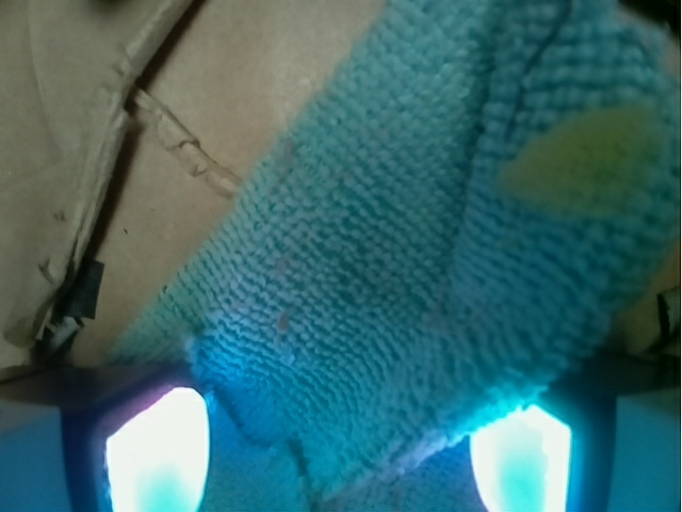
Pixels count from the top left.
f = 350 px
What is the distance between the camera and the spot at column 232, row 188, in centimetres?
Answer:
6.0
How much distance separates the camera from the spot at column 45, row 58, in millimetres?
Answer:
61
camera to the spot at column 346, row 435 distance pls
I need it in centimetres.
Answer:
6.4
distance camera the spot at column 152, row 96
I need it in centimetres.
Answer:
6.0
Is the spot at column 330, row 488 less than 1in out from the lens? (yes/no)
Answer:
No
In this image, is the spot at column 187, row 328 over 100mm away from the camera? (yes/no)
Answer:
No
